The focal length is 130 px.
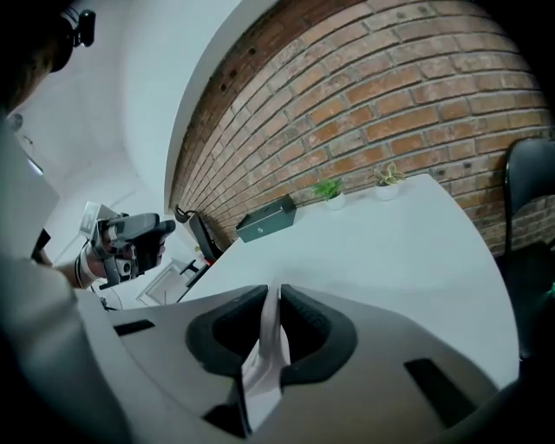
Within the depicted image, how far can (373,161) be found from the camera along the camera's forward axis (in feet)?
1.12

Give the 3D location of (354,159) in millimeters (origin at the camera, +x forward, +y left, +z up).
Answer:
(370, -257, 199)

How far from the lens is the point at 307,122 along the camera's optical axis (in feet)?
1.23

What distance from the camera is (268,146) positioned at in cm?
49.8

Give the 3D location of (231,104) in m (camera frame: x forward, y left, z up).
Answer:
(0.447, 0.195, 0.510)

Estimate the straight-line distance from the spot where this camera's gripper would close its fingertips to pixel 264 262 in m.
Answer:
0.29

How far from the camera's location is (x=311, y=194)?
532 mm

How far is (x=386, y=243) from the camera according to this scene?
0.20 m

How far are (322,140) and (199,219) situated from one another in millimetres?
1108

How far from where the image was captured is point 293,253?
0.34m

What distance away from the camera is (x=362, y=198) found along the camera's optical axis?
360 millimetres

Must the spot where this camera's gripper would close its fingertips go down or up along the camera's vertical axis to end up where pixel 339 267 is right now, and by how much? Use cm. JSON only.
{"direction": "down", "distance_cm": 3.7}

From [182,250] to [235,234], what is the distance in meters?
1.38

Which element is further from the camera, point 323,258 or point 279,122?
point 279,122

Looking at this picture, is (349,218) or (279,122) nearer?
(349,218)

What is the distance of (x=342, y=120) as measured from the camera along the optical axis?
0.32 m

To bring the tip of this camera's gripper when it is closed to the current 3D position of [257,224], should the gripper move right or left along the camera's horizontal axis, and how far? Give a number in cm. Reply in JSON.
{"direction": "left", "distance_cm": 6.7}

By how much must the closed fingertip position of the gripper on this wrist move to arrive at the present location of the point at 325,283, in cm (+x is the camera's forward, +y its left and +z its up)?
(11.5, -9.9, -6.2)

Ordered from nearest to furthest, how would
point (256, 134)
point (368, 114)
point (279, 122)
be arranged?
point (368, 114) → point (279, 122) → point (256, 134)

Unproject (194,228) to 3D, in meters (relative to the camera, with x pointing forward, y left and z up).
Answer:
(1.235, 0.839, -0.080)

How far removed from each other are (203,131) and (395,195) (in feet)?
3.03

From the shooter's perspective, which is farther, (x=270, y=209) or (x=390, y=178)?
(x=270, y=209)

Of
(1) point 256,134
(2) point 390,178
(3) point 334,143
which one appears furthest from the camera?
(1) point 256,134

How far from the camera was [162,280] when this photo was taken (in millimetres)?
1519

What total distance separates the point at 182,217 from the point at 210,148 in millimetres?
864

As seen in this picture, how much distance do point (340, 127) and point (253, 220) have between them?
0.46 m

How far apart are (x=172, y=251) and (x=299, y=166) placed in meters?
2.22
